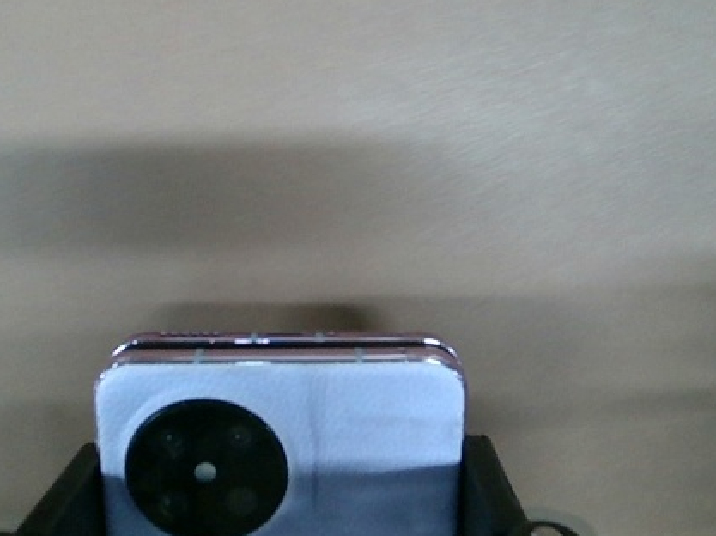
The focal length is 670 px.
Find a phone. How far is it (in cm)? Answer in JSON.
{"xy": [282, 468], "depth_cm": 13.3}
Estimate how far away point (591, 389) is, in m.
0.186
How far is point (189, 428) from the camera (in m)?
0.131
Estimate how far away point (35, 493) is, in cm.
19.0
